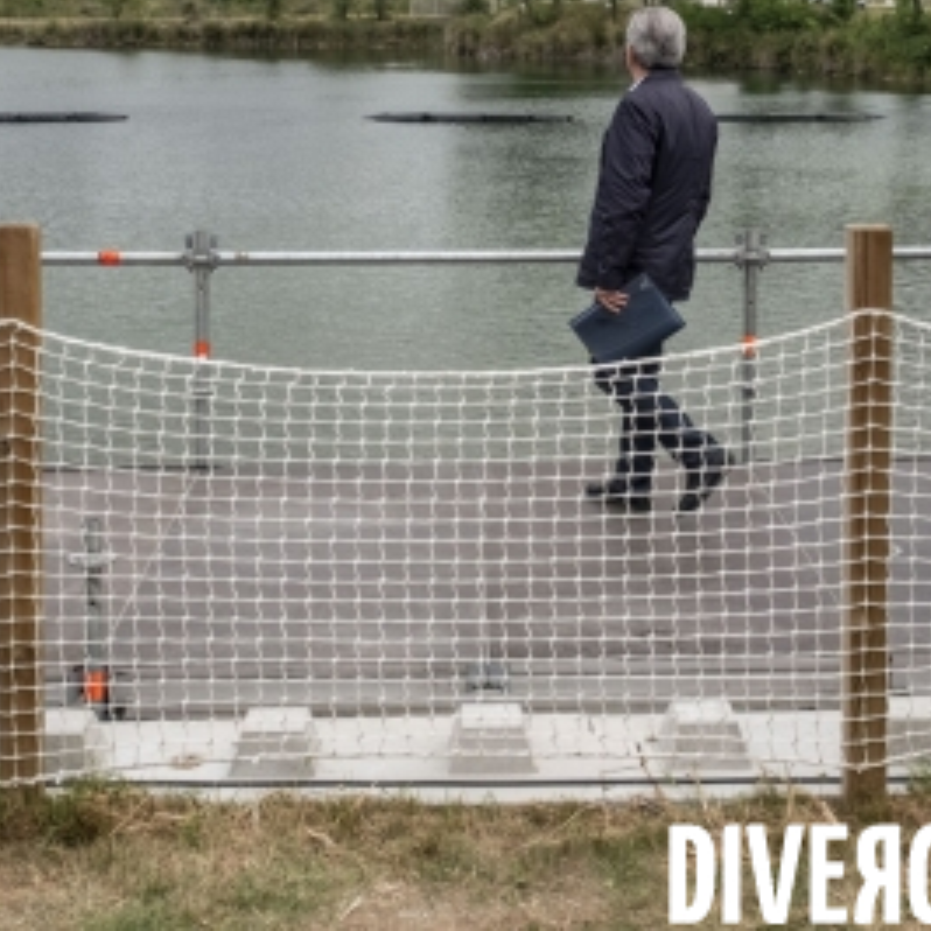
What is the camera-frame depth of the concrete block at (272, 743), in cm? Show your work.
Opposite edges: (235, 743), (317, 743)
Real size across the line of sight ≈ 18.8 cm
Size in pixels = 317 - 235 = 82 px
Focal length ≈ 1860 px
Depth = focal length × real size / size in pixels = 1860 × 18.8 / 82 = 426.4 cm
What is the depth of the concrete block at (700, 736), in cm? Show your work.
Opposite edges: (660, 746), (748, 747)
Real size across the line of sight ≈ 20.2 cm
Size in pixels = √((748 - 660)² + (747 - 746)²) = 88 px
Depth = focal length × real size / size in pixels = 1860 × 20.2 / 88 = 427.0 cm
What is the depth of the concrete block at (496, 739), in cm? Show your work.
Opposite edges: (447, 758), (533, 758)
Real size across the line of sight ≈ 19.5 cm
Size in pixels = 533 - 447 = 86 px
Depth = focal length × real size / size in pixels = 1860 × 19.5 / 86 = 421.7 cm
